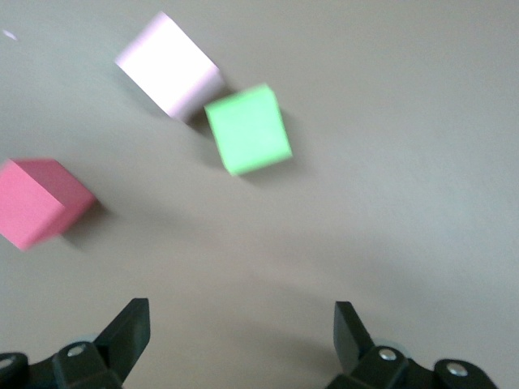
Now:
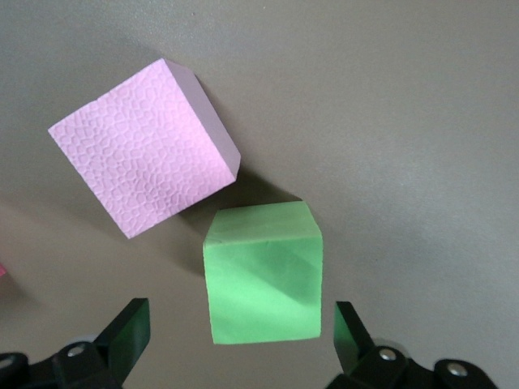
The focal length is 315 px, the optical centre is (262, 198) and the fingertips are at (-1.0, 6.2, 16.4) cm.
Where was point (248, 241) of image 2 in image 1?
[233, 102]
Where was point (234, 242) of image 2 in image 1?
[226, 105]
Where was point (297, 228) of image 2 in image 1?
[258, 90]
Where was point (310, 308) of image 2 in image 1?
[277, 133]
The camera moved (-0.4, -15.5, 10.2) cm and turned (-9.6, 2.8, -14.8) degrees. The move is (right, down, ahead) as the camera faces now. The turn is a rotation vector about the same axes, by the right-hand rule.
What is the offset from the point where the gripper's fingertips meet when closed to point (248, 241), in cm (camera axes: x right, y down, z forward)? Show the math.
In image 1: (233, 102)
Lens distortion: small
With the camera's turn undone = (233, 102) rotated by (9.6, -2.8, 14.8) degrees = (250, 34)
Disparity in y = 34 - 241 = -207 px
Pixels from centre = 34 - 198 = -164 px
Depth = (focal length * move down - pixels from centre * move ahead) / disparity = (315 * (-15.5) - (-164) * 10.2) / (-207) = (-4882.5 - (-1672.8)) / (-207) = -3209.7 / (-207) = 15.5 cm
Right of the camera = (x - centre x) * depth / focal length = (248 - 262) * 15.5 / 315 = -0.7 cm
Down from the camera = (y - centre y) * depth / focal length = (241 - 198) * 15.5 / 315 = 2.1 cm
From the fingertips = (right, down, depth) - fingertips = (-0.7, 2.1, 15.5) - (-1.0, 6.2, 16.4) = (0.3, -4.1, -0.9) cm
Would closing now pinch that exact spot? no
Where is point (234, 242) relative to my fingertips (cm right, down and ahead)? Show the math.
In image 1: (226, 105)
Lens distortion: small
With the camera's turn undone = (226, 105) rotated by (9.6, -2.8, 14.8) degrees = (241, 35)
Disparity in y = 35 - 242 = -207 px
Pixels from centre = 35 - 198 = -163 px
Depth = (focal length * move down - pixels from centre * move ahead) / disparity = (315 * (-15.5) - (-163) * 10.2) / (-207) = (-4882.5 - (-1662.6)) / (-207) = -3219.9 / (-207) = 15.6 cm
Right of the camera = (x - centre x) * depth / focal length = (234 - 262) * 15.6 / 315 = -1.4 cm
Down from the camera = (y - centre y) * depth / focal length = (242 - 198) * 15.6 / 315 = 2.2 cm
From the fingertips = (right, down, depth) - fingertips = (-1.4, 2.2, 15.6) - (-1.0, 6.2, 16.4) = (-0.4, -4.0, -0.8) cm
Would closing now pinch that exact spot? no
